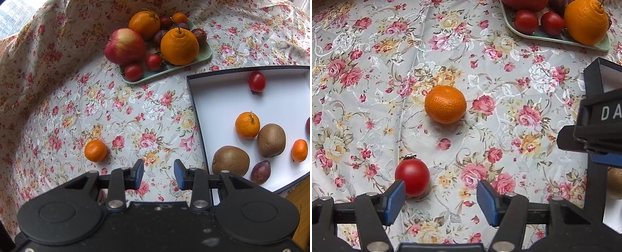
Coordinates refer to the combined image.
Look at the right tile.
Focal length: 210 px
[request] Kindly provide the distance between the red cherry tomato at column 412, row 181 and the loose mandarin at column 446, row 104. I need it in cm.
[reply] about 8cm
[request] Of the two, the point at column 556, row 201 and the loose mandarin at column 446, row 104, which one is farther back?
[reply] the loose mandarin at column 446, row 104
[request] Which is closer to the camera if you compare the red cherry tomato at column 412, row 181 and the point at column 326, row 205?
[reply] the point at column 326, row 205
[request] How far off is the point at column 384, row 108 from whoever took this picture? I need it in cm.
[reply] about 22cm
